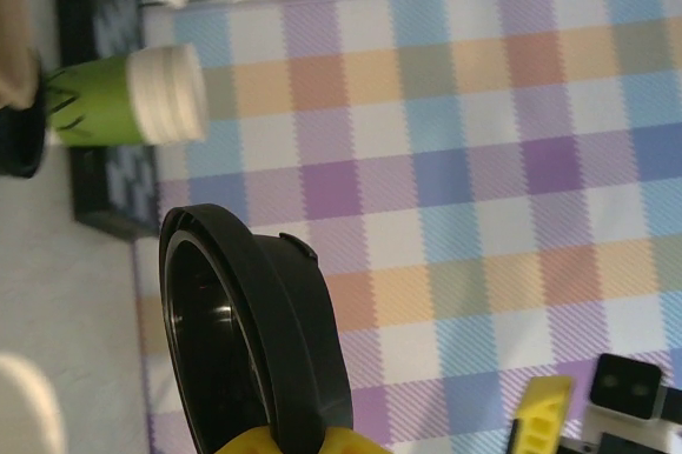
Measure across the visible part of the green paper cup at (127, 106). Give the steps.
Actual size ≈ 7.2 cm
Endpoints: (121, 57), (132, 143)
Size in pixels = √((132 - 121)² + (143 - 57)²) = 87 px
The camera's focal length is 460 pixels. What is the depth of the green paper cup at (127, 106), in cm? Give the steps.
Depth = focal length × actual size / size in pixels = 460 × 7.2 / 87 = 38.1 cm
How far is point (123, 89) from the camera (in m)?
0.39
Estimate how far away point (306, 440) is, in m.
0.08
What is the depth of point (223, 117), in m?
0.73
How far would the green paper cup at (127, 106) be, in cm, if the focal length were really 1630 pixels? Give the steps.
Depth = focal length × actual size / size in pixels = 1630 × 7.2 / 87 = 134.9 cm
